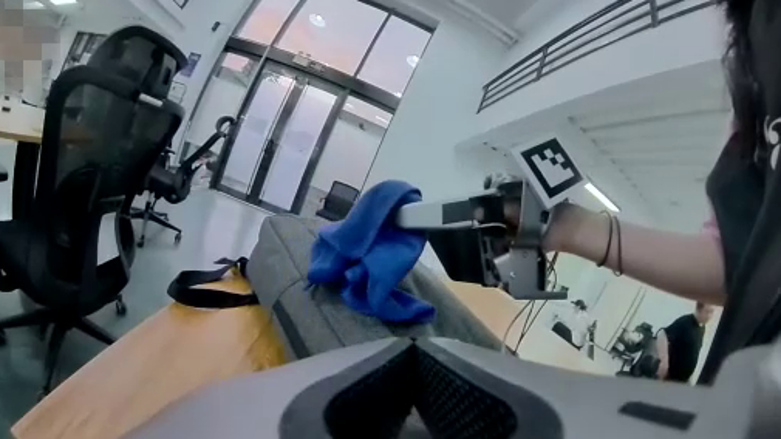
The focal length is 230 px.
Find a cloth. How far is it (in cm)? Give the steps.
Pixel: (368, 251)
Opposite edges: (359, 196), (372, 318)
Apparent size = sqrt((372 - 359)**2 + (318 - 196)**2) = 123 px
Physical size ~ 11.8 cm
Distance from the camera = focal length * physical size / apparent size = 230 * 11.8 / 123 = 22.1 cm
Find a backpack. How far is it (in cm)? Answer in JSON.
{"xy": [293, 280], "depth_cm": 23.9}
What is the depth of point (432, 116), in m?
3.802
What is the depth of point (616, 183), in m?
2.806
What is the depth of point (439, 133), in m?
3.862
